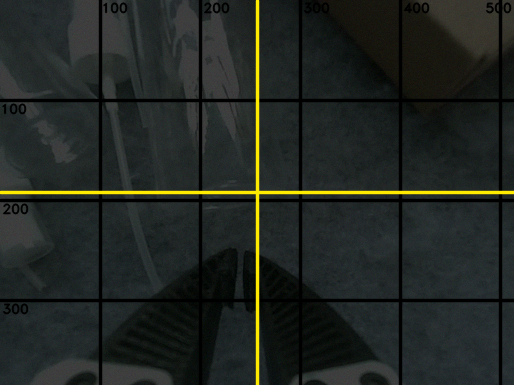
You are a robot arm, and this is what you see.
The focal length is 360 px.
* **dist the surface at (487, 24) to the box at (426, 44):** 1.7 centimetres
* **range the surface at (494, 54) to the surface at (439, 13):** 1.9 centimetres
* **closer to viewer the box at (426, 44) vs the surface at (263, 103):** the box at (426, 44)
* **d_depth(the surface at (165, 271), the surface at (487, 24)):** 3.9 centimetres
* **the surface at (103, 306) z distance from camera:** 13.9 centimetres
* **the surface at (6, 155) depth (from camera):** 14.4 centimetres
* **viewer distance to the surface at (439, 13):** 10.2 centimetres
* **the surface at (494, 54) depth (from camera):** 10.2 centimetres
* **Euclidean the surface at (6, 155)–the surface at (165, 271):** 7.9 centimetres
